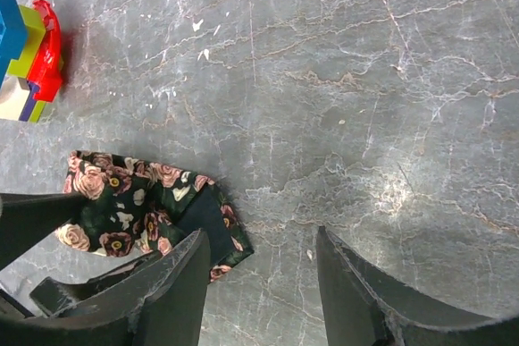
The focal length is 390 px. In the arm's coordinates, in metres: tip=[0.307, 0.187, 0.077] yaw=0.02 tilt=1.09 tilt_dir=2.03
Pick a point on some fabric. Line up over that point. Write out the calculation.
Fabric: at (140, 191)
Spot straight below the gripper: (345, 231)
Error right in the picture ≈ -0.162 m
Error up in the picture ≈ 0.026 m
Picture right, in the arm's axes = (cos(yaw), sin(yaw)) = (cos(0.02), sin(0.02)) = (1.000, 0.020)
Picture up, in the arm's axes = (-sin(yaw), cos(yaw)) = (-0.020, 1.000)
Move = error right · picture right + error up · picture up = -0.162 · (1.000, 0.020) + 0.026 · (-0.020, 1.000) = (-0.163, 0.023) m
Target = tip + move = (0.307, 0.187) + (-0.163, 0.023) = (0.144, 0.210) m
Distance to move = √((-0.163)² + 0.023²) = 0.165 m
Lined up to begin with (within 0.02 m)? 0.165 ≥ 0.02, so no
